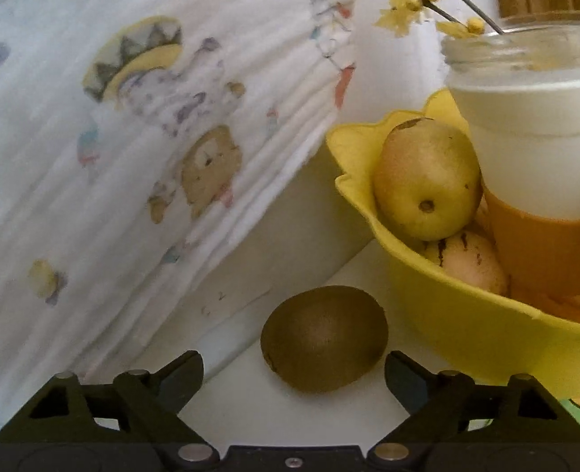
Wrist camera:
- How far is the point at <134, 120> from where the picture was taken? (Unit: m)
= 0.086
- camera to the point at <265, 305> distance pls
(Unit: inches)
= 6.9
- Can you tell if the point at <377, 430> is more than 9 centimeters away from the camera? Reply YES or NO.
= YES
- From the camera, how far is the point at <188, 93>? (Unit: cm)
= 9.6
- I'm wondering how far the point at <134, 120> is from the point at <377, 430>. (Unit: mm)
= 151
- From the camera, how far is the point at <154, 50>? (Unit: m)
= 0.083
